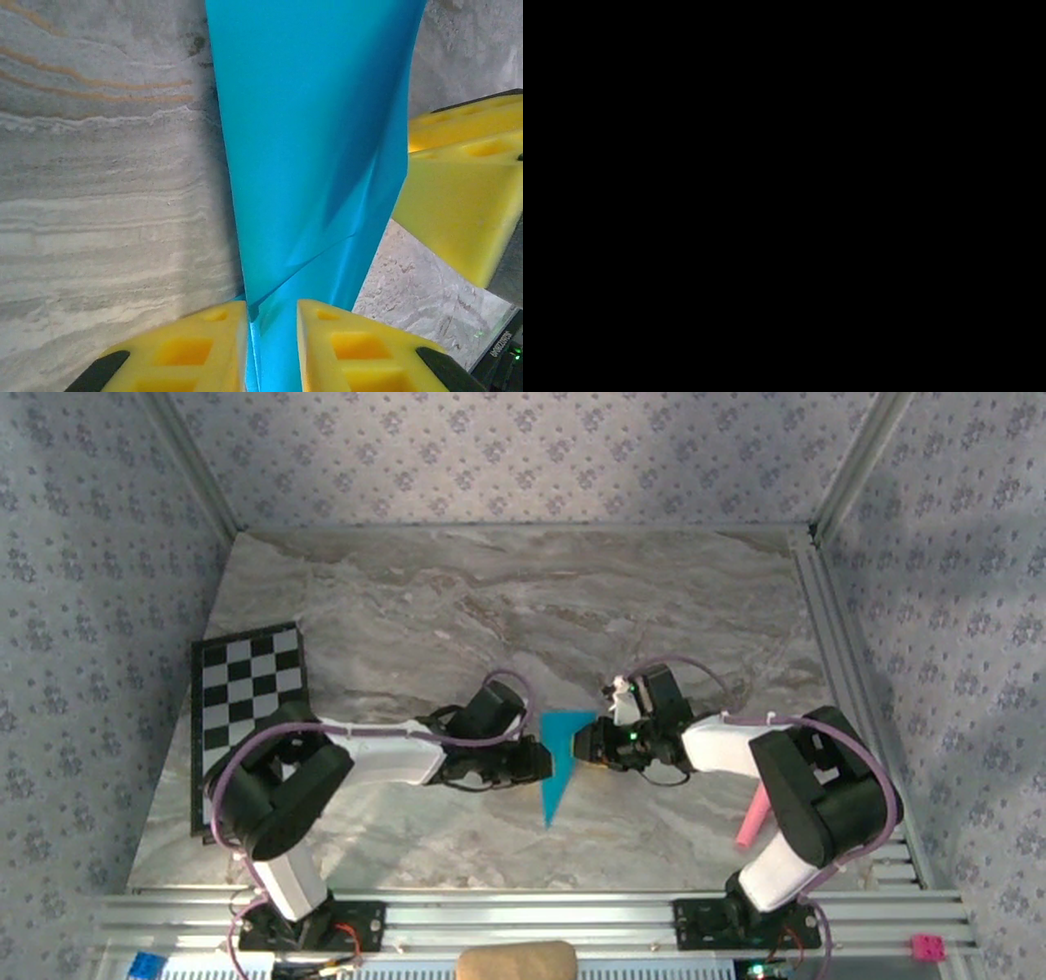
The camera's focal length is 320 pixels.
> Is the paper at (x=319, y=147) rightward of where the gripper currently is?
Yes
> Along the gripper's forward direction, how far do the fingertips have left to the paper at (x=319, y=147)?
3.0 centimetres
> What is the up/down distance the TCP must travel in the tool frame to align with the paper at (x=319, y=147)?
Up 4.2 centimetres
